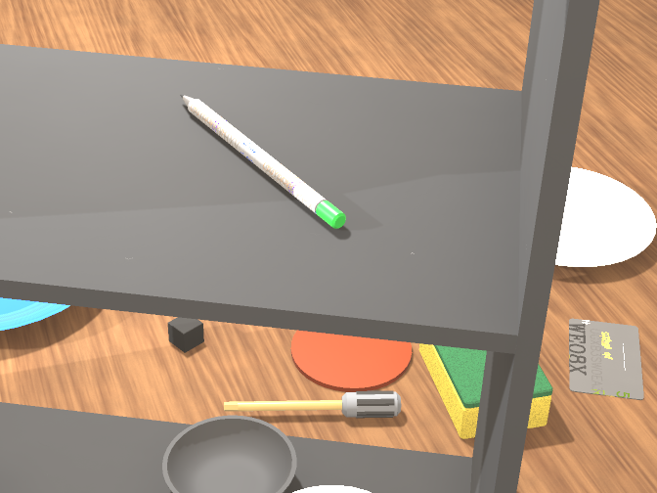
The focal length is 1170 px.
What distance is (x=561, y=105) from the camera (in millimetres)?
397

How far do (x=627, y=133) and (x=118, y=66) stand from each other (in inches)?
26.57

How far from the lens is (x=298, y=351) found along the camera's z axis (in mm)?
878

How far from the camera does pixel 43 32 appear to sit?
1.322 m

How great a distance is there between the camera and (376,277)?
48.6 cm

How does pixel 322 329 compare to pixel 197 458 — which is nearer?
pixel 322 329

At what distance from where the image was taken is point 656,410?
840mm

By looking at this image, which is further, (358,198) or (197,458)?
(197,458)

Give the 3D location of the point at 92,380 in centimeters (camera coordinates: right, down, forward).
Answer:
(-17.1, 9.8, 85.2)

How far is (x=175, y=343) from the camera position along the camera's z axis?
88.4cm

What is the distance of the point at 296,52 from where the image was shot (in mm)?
1299

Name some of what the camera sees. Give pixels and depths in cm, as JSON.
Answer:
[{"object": "coaster", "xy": [349, 360], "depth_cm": 87.1}, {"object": "block", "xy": [186, 333], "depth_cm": 87.0}]

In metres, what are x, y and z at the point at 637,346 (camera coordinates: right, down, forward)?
(0.238, 0.077, 0.897)

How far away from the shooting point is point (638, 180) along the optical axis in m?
1.097

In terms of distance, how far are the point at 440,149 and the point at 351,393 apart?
0.293 metres

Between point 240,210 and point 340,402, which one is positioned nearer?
point 240,210

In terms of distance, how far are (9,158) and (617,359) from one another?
511 millimetres

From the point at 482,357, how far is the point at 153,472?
243 mm
